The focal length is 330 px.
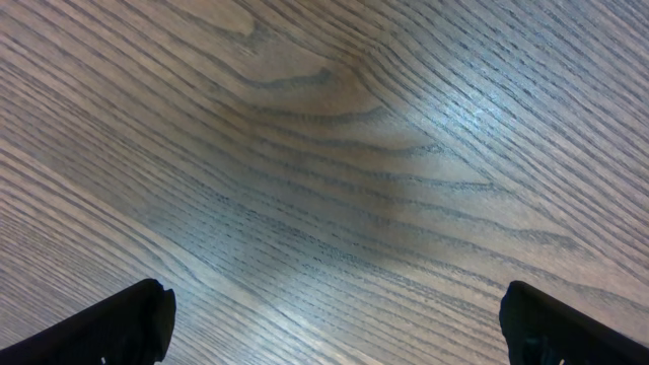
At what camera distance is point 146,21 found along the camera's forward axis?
0.490ft

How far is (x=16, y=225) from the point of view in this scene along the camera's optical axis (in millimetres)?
185

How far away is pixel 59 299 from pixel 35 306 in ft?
0.058

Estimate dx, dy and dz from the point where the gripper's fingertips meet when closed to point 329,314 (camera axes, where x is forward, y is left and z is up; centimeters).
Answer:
(9.0, -0.3, -4.0)

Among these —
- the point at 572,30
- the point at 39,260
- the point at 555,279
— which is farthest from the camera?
the point at 39,260

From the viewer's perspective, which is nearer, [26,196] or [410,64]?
[410,64]

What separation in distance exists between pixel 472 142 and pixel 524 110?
0.026 meters

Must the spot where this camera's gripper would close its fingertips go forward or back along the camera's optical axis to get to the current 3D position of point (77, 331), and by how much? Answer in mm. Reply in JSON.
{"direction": "back", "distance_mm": 27}

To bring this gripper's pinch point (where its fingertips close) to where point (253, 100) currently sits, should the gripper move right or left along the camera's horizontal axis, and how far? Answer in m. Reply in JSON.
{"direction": "left", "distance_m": 0.034}

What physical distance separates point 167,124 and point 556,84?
0.592ft

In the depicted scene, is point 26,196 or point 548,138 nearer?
point 548,138

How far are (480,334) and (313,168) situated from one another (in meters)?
0.130

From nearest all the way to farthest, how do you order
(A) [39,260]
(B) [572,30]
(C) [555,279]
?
1. (B) [572,30]
2. (C) [555,279]
3. (A) [39,260]

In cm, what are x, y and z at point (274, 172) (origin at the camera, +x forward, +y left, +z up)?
(16.5, 2.6, 0.5)

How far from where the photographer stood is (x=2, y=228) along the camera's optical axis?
186 mm

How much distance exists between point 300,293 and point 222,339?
0.059 meters

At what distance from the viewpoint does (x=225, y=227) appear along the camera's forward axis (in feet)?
0.575

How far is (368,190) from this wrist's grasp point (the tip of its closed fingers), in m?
0.078

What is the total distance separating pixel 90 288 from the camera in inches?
7.62

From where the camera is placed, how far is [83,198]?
177 millimetres

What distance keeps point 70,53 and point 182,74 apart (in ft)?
0.182

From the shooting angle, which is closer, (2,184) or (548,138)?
(548,138)

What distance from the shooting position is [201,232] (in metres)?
0.177

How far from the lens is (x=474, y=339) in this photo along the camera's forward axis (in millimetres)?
182

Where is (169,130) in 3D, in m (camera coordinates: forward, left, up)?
(0.163, 0.078, 0.026)

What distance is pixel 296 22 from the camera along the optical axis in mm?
144

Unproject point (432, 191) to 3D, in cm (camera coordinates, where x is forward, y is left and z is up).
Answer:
(16.1, -5.2, -0.4)
